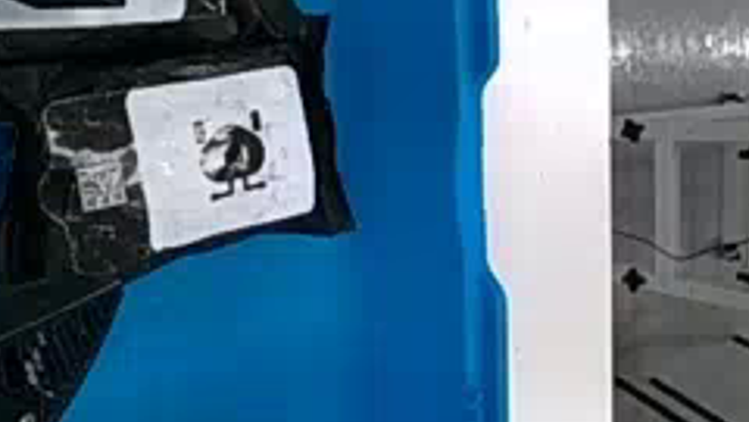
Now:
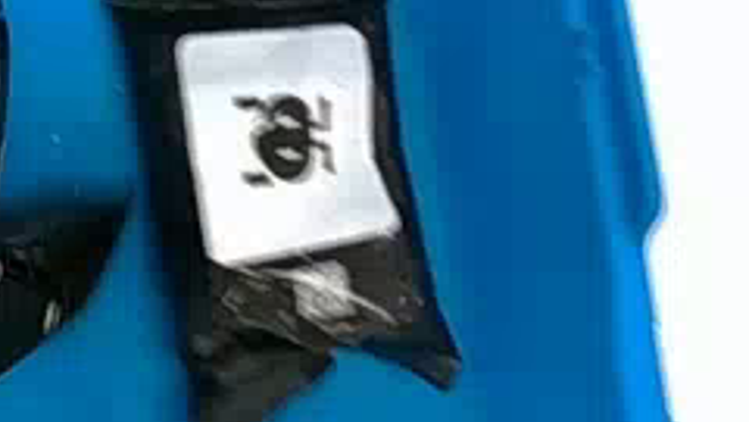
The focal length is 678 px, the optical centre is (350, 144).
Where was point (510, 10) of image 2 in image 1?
out of view
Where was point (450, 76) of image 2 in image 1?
out of view
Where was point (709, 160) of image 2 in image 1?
[525, 47]
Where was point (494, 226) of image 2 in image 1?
[372, 72]
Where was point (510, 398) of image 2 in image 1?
[371, 202]
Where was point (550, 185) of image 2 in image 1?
[420, 41]
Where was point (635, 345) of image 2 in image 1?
[467, 156]
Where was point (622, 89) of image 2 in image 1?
out of view
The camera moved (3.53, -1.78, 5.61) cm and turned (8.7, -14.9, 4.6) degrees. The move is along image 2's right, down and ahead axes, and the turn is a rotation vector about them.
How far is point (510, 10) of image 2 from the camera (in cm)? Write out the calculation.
Same point in image 1: out of view, so can't triangulate
Depth by eye ≈ 20.8 cm
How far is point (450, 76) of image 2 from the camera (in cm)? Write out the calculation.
Same point in image 1: out of view, so can't triangulate
Depth by eye ≈ 23.6 cm
